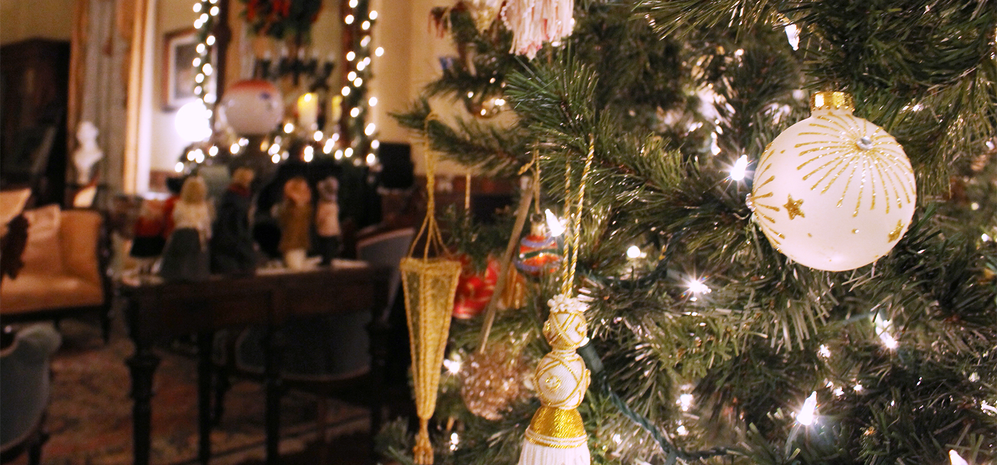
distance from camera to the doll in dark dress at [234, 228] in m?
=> 2.73
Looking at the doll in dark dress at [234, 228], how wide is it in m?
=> 0.11
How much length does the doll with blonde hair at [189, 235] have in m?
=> 0.29
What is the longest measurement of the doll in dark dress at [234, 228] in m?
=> 0.31
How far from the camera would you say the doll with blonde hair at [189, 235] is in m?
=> 2.56
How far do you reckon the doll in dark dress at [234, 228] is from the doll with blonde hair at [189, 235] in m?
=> 0.19
